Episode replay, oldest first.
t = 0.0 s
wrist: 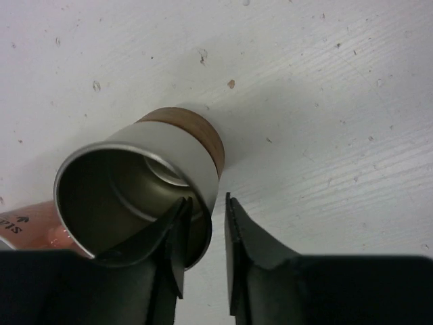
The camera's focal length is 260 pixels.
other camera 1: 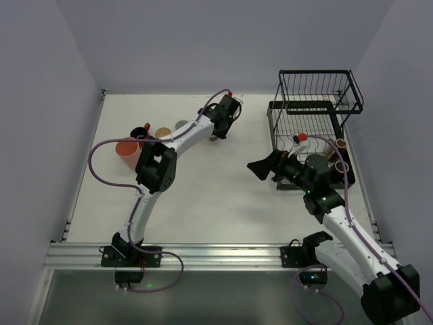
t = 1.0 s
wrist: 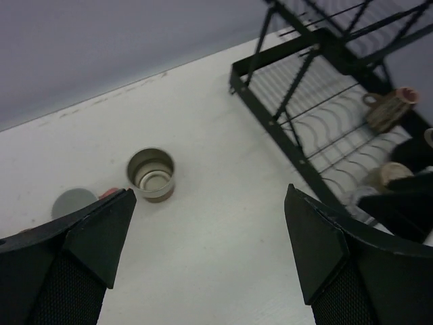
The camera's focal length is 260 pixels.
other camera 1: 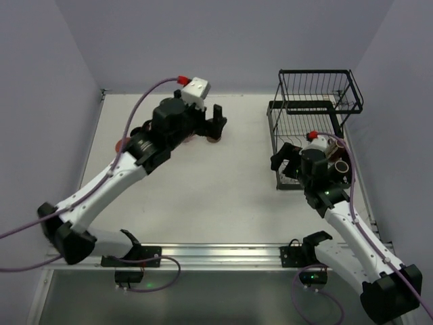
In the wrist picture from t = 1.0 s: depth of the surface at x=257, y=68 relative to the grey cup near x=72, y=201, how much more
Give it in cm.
22.8
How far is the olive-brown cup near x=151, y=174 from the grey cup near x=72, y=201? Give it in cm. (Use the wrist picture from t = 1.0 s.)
14.3
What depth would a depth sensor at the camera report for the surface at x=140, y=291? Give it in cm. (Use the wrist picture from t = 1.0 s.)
41.4
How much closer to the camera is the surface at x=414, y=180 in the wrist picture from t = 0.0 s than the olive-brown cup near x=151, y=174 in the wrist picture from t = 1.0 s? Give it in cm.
31.9
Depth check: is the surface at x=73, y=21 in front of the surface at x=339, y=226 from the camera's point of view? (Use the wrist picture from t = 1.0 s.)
No
